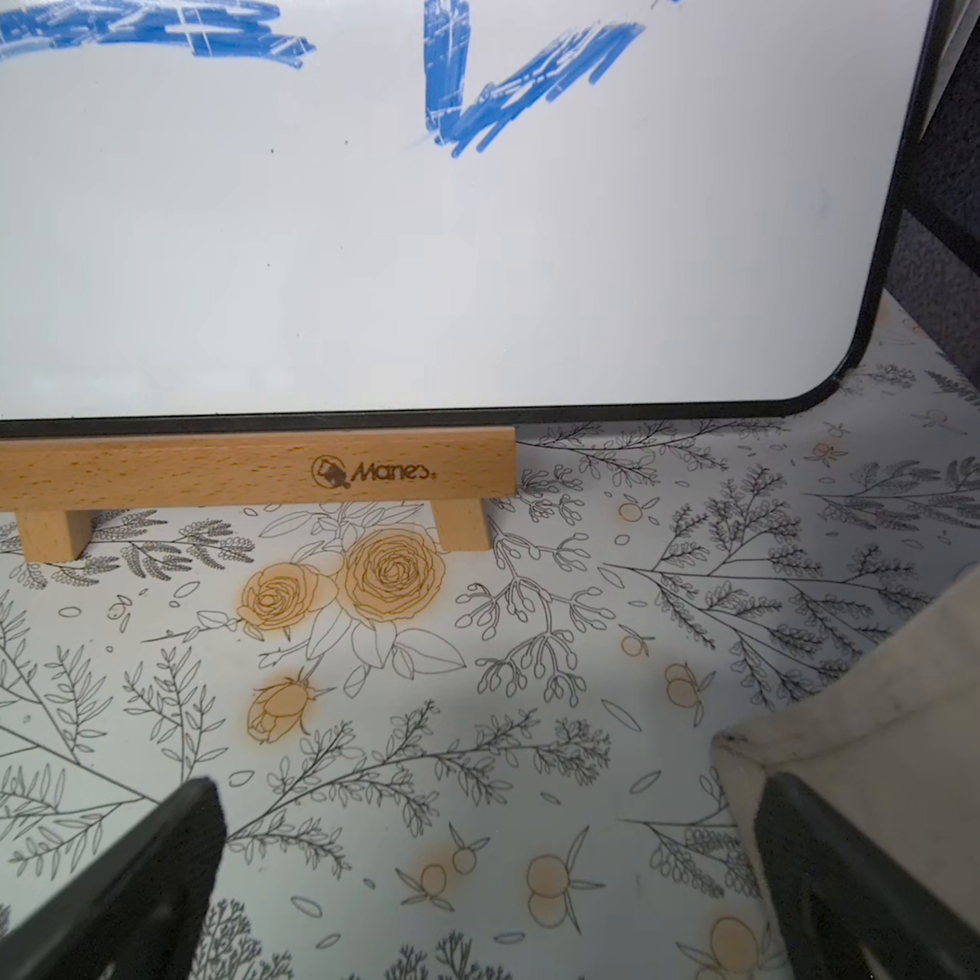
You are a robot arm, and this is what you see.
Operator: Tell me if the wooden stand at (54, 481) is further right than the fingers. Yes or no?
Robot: no
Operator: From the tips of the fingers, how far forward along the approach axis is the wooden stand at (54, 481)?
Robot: about 84 millimetres
